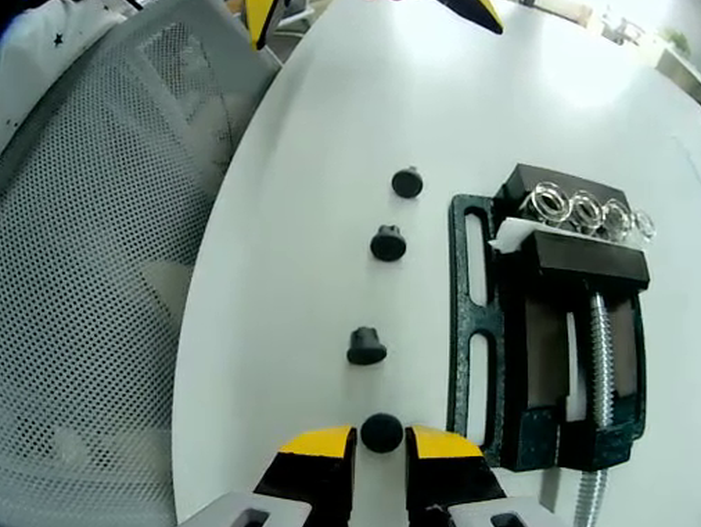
**Question:** Tell me the distance from the viewpoint to the small black rubber stopper seen at (380,430). No need to be exact. Say it as you would aloud.
**Answer:** eleven centimetres

**Question:** From where the camera is, is pixel (340,139) the more distant one compared to pixel (238,488)?
**Answer:** yep

**Question:** how far away is pixel (565,254) from the camera in this shot
No need to be exact. Say it as you would aloud.
**Answer:** ten centimetres

**Question:** Quick one: depth of pixel (288,167)? No need to be exact. Say it as you would aloud.
**Answer:** twenty centimetres

